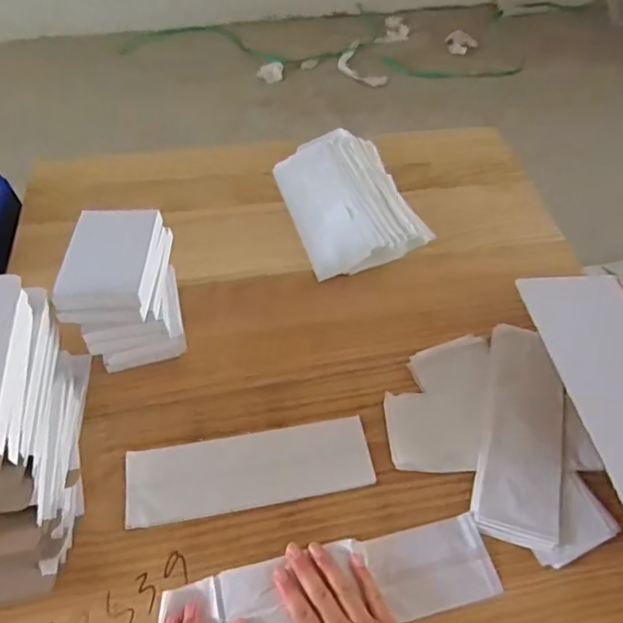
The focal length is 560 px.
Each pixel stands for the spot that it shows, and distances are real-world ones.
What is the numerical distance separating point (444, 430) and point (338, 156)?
46.2 centimetres

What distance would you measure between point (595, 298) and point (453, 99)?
5.271 ft

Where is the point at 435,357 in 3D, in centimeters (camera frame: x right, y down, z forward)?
(14.7, 5.4, 66.0)

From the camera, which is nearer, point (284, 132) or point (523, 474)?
point (523, 474)

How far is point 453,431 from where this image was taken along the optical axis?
1.977ft

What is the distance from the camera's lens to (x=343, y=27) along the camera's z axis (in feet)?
7.34

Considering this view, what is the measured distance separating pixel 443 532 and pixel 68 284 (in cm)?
43.5

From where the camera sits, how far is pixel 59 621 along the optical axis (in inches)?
19.40

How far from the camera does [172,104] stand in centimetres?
175.0

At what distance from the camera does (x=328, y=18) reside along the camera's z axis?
2279 mm

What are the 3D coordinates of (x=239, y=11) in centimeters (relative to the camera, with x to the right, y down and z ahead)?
(-28.8, -119.9, 223.4)

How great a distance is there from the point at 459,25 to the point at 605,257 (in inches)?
49.47

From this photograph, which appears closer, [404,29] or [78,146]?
[78,146]

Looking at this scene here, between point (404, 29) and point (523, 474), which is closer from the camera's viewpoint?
point (523, 474)

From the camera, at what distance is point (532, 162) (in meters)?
1.80

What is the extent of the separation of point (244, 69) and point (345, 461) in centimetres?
179.9

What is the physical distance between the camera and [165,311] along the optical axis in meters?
0.60

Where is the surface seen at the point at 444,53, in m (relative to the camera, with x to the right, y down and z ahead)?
(0.528, -1.021, 2.211)

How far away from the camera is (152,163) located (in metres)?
0.87

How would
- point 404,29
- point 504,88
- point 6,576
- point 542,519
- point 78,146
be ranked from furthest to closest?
point 404,29 → point 504,88 → point 78,146 → point 542,519 → point 6,576

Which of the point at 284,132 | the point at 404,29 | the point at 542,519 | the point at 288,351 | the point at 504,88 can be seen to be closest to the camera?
the point at 542,519

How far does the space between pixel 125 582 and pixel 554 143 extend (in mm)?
1805

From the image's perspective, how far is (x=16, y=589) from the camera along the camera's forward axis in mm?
491
